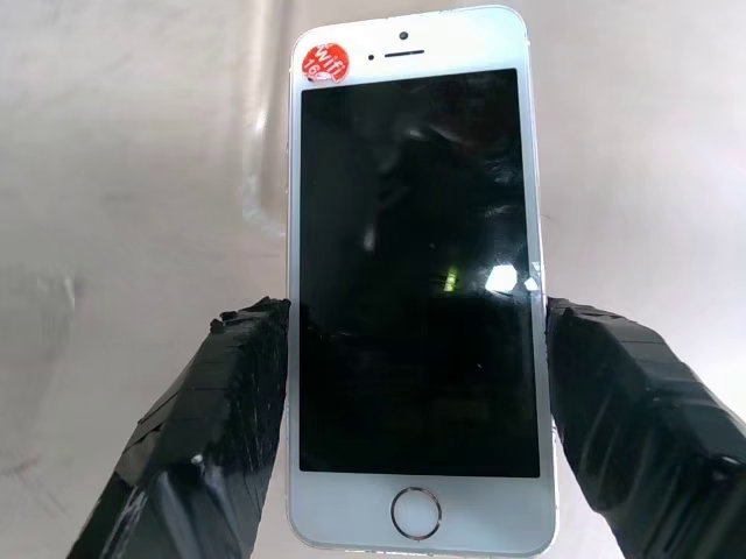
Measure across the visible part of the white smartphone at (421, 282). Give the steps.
Actual size ≈ 5.3 cm
Edge pixels: (288, 282), (543, 282)
Apparent size = 543 - 288 = 255 px
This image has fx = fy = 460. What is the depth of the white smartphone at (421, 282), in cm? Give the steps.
Distance = focal length * actual size / apparent size = 460 * 5.3 / 255 = 9.6 cm
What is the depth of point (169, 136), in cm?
11.5
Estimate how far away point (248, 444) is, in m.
0.069
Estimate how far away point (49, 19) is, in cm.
10.9
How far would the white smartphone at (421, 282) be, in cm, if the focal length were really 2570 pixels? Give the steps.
Distance = focal length * actual size / apparent size = 2570 * 5.3 / 255 = 53.4 cm
